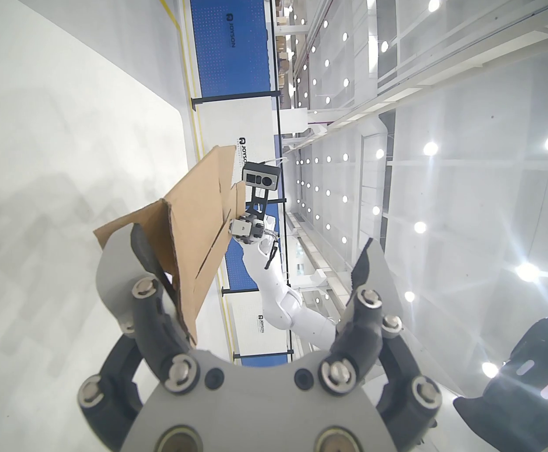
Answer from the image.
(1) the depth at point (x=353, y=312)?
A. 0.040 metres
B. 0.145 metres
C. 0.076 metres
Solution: C. 0.076 metres
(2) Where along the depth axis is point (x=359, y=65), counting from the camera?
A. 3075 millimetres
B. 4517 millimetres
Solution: B. 4517 millimetres
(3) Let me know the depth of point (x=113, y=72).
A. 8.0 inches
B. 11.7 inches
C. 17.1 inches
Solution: B. 11.7 inches
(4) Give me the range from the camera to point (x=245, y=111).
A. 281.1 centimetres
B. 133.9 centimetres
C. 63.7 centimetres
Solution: A. 281.1 centimetres
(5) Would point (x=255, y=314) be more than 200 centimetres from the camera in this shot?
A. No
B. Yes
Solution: B. Yes
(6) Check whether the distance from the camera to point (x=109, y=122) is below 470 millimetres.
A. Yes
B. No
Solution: A. Yes
